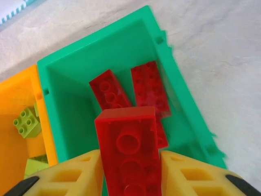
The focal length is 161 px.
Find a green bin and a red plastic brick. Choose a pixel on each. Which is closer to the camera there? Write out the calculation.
Green bin: pixel (122, 44), depth ≈ 16.0 cm
Red plastic brick: pixel (129, 159), depth ≈ 8.7 cm
Compare the depths: 8.7 < 16.0
Closer: red plastic brick
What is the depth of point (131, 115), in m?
0.082
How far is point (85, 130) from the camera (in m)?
0.175
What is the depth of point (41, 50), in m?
0.262
